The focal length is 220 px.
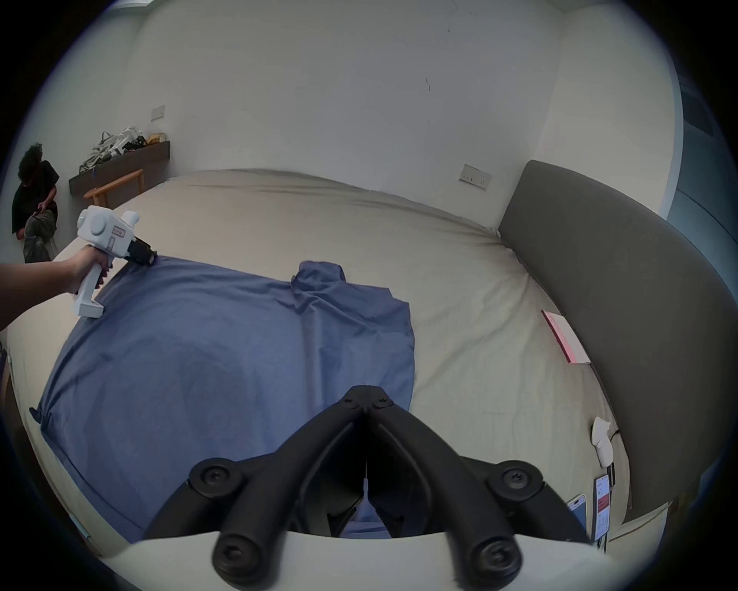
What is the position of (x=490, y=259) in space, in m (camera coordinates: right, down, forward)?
(0.473, -0.141, 0.758)

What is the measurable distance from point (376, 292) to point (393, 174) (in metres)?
0.88

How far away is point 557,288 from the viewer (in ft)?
2.06

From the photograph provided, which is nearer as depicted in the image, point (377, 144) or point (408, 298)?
point (408, 298)

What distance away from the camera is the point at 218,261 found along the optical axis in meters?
0.40

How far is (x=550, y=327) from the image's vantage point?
51.6cm

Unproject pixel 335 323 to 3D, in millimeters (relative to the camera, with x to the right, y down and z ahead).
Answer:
(-55, 46, 352)

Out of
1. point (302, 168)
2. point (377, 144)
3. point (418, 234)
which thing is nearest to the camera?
point (418, 234)

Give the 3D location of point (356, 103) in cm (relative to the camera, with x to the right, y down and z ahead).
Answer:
(-6.4, -94.2, 79.8)

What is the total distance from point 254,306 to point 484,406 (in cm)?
41.7

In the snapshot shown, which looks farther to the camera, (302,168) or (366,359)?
(302,168)

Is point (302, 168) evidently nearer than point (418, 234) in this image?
No

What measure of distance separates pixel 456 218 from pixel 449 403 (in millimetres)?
1030

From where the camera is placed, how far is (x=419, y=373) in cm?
31.9

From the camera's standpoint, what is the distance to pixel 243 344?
28.1cm

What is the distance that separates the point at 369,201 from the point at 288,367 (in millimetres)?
818

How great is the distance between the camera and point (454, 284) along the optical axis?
0.54 m

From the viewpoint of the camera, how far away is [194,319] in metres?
0.28

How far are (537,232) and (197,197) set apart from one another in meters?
1.47

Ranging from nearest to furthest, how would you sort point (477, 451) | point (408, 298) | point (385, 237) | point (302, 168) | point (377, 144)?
point (477, 451)
point (408, 298)
point (385, 237)
point (377, 144)
point (302, 168)

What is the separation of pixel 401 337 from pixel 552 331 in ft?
1.72

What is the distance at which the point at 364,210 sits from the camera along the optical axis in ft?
2.64

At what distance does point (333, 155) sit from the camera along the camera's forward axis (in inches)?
38.51
